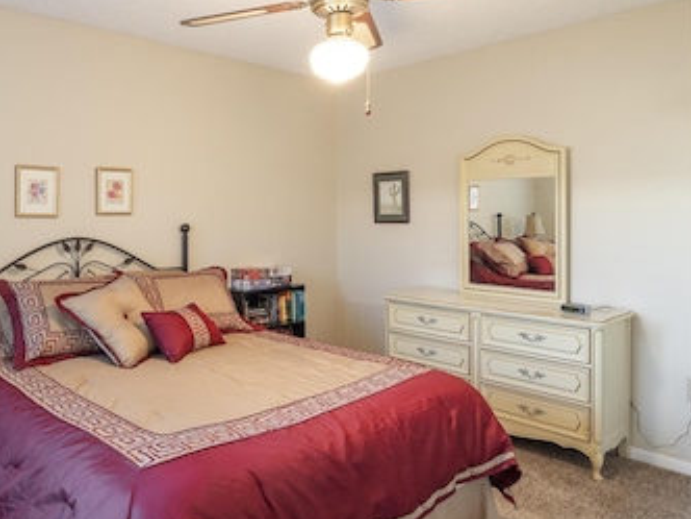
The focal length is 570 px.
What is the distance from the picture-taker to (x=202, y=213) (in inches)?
153

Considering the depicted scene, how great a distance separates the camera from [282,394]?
212 cm

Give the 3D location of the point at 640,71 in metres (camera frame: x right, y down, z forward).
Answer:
(1.59, -1.06, 3.54)

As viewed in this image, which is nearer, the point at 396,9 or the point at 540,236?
the point at 396,9

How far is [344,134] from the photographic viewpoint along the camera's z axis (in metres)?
4.86

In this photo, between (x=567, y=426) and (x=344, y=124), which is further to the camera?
(x=344, y=124)

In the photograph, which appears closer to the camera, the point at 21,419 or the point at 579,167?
the point at 21,419

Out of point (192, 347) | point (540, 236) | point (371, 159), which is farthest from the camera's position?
point (371, 159)

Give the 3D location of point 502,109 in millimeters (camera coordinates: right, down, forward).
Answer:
(989, -1001, 4008)

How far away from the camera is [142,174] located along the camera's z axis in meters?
3.49

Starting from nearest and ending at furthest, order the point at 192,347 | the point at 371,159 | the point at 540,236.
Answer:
the point at 192,347 < the point at 540,236 < the point at 371,159

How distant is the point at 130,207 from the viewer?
343cm

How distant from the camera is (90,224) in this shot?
10.6ft

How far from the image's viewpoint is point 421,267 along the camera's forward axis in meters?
4.45

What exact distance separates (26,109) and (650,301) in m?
3.65

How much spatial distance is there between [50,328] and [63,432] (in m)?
0.93

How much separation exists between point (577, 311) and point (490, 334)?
0.47 m

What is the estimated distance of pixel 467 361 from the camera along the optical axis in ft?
12.2

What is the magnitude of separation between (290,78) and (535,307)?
241 cm

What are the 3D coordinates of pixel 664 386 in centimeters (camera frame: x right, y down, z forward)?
(167, 67, 358)

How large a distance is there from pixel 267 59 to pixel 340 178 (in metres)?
1.24

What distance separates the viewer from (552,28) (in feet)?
12.3

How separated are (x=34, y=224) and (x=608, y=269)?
10.9 ft
